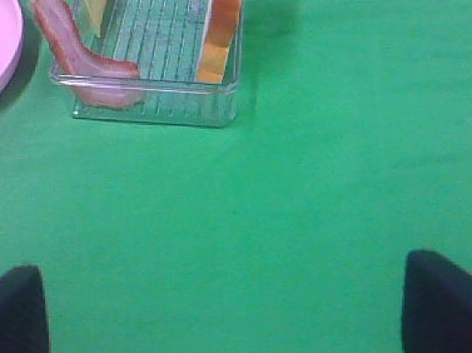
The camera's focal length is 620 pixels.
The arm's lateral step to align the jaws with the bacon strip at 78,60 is 92 mm to the left.
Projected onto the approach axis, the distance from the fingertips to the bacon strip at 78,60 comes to 346 mm.
